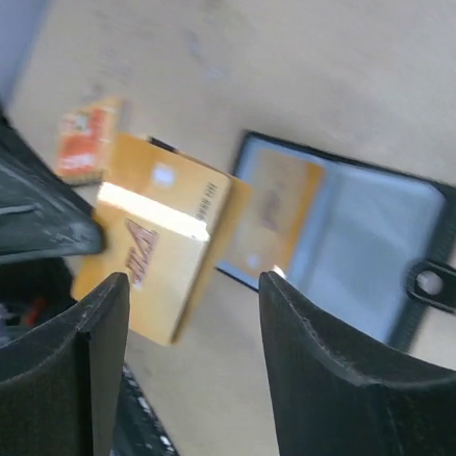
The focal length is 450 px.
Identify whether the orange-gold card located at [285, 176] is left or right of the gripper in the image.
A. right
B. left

A

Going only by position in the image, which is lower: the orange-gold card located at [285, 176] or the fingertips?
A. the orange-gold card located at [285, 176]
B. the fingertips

B

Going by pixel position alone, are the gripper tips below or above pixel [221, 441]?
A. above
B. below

A

